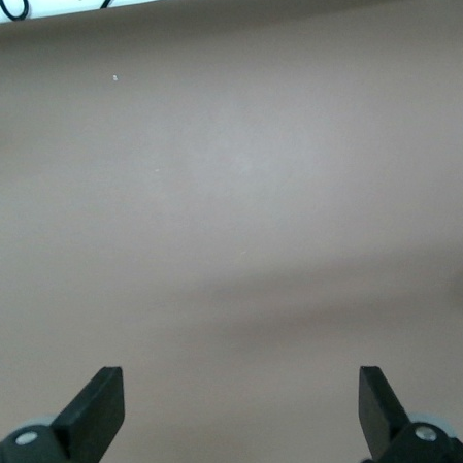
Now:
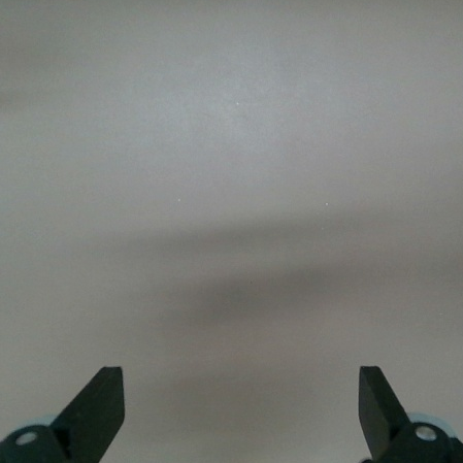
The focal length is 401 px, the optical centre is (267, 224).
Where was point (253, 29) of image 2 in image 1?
[165, 106]
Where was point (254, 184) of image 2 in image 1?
[176, 237]
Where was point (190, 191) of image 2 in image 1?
[120, 247]
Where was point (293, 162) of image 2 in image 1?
[209, 216]
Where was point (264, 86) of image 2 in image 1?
[178, 152]
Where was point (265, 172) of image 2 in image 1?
[185, 227]
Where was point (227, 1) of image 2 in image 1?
[142, 85]
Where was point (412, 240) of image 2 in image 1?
[327, 281]
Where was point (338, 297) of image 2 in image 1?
[262, 337]
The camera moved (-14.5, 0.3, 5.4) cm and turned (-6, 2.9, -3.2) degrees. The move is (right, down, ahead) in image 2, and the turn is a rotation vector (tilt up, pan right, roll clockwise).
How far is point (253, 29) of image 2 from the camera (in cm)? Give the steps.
Same point in image 1: (165, 106)
Lens distortion: small
Corrected for the turn = (165, 106) rotated by (6, -2.9, 3.2) degrees = (147, 50)
Disparity in x = 147 - 253 = -106 px
Pixels from centre = 147 - 267 = -120 px
Depth = (focal length × move right - pixels from centre × move ahead) / disparity = (401 × (-14.5) - (-120) × 5.4) / (-106) = (-5814.5 - (-648)) / (-106) = -5166.5 / (-106) = 48.7 cm
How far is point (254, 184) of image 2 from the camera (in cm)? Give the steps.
Same point in image 1: (176, 237)
Lens distortion: small
Corrected for the turn = (176, 237) rotated by (6, -2.9, 3.2) degrees = (155, 189)
Disparity in x = 155 - 254 = -99 px
Pixels from centre = 155 - 267 = -112 px
Depth = (focal length × move right - pixels from centre × move ahead) / disparity = (401 × (-14.5) - (-112) × 5.4) / (-99) = (-5814.5 - (-604.8)) / (-99) = -5209.7 / (-99) = 52.6 cm
